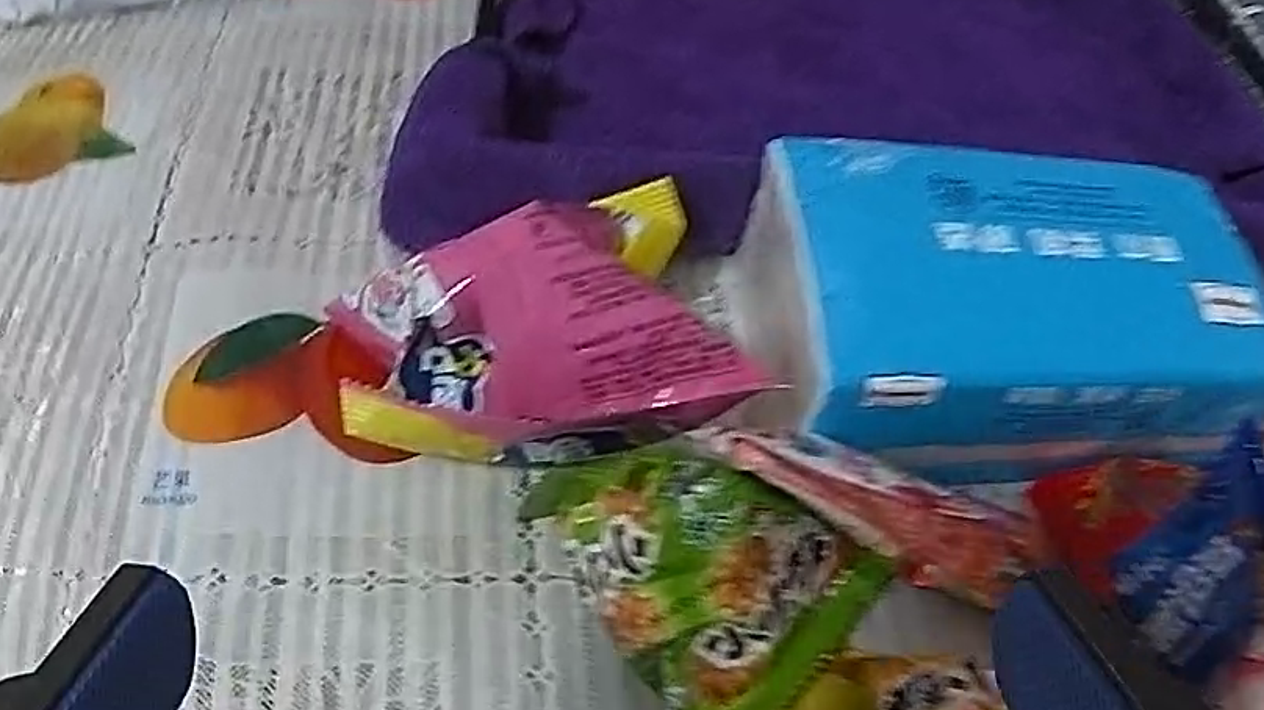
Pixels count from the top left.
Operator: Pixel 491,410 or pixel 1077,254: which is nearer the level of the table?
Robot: pixel 491,410
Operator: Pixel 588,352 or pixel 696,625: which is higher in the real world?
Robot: pixel 588,352
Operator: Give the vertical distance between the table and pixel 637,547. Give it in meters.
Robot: 0.042 m
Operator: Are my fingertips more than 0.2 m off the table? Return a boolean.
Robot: false
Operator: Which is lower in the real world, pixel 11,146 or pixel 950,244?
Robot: pixel 11,146
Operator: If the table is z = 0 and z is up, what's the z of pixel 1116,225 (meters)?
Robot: 0.059 m
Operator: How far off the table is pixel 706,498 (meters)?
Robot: 0.051 m
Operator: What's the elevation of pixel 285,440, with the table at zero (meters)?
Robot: 0.000 m
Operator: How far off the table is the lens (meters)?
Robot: 0.217 m
